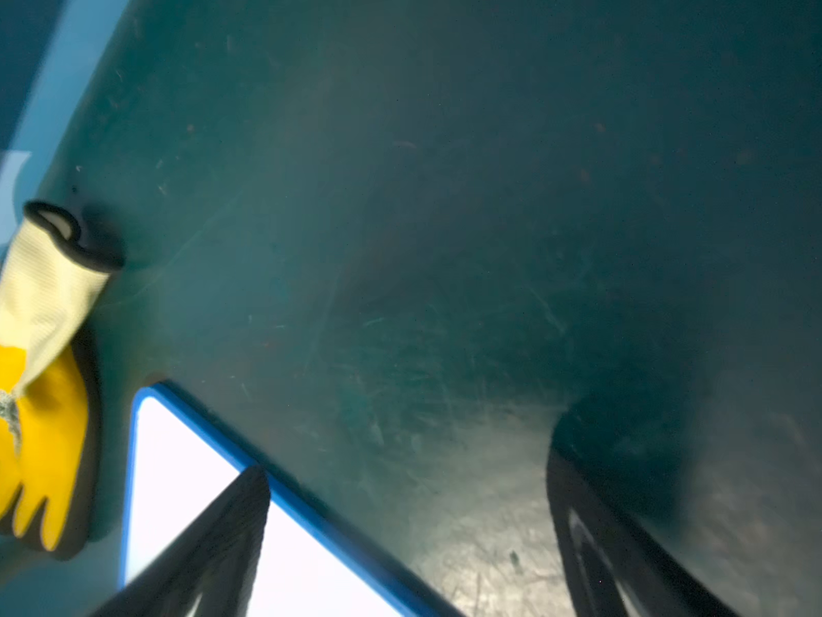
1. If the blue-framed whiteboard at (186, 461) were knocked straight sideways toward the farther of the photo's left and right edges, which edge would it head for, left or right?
right
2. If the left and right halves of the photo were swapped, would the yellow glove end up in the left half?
no
